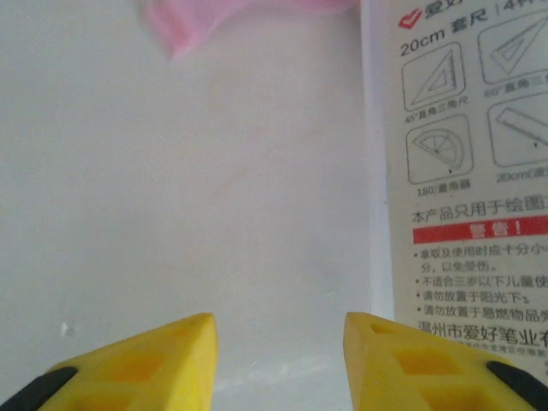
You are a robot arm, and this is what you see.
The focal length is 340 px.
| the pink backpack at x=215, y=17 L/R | Left |
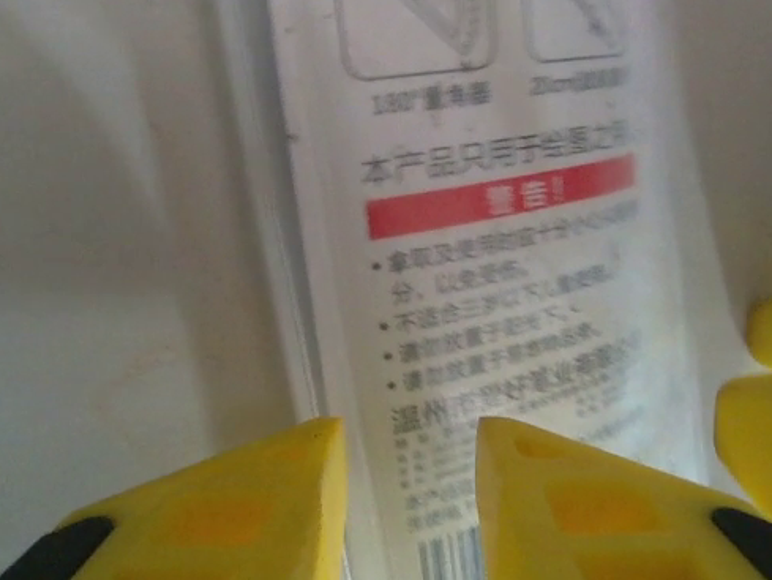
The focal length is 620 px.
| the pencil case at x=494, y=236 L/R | Right |
